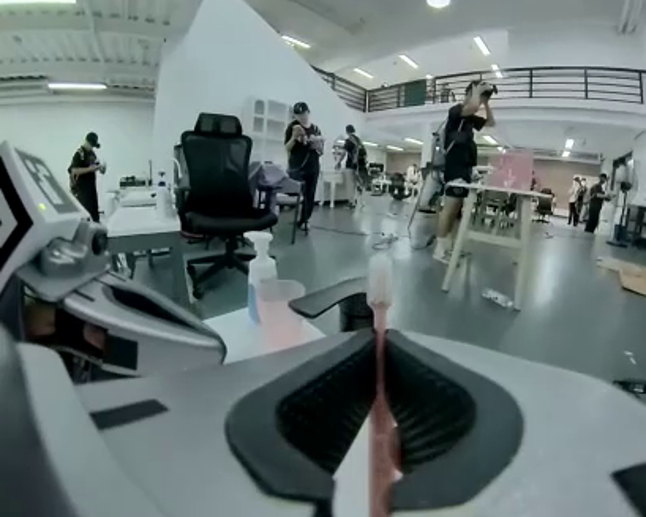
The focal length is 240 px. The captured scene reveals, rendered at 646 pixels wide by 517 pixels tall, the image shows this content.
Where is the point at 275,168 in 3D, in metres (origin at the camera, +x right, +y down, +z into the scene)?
(-0.471, -0.830, 2.164)

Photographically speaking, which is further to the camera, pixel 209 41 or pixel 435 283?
pixel 209 41

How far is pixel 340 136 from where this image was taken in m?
4.926

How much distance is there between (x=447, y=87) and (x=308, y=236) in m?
5.768

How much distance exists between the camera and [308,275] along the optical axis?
6.028ft

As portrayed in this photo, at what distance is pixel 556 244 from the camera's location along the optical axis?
239.9 cm

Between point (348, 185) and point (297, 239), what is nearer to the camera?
point (297, 239)

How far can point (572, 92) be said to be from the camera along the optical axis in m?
2.331

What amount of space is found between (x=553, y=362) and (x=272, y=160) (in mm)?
4271

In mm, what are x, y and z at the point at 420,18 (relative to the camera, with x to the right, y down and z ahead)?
(2243, -6261, 3898)

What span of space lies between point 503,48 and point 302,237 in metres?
6.975

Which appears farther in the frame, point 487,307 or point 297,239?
point 297,239

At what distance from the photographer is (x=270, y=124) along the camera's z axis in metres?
3.633

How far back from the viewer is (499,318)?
1158 millimetres

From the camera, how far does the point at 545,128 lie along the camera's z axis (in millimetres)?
3308

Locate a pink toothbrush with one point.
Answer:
(381, 405)

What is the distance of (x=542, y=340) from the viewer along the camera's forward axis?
910 mm

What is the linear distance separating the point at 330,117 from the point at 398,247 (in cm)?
364.4
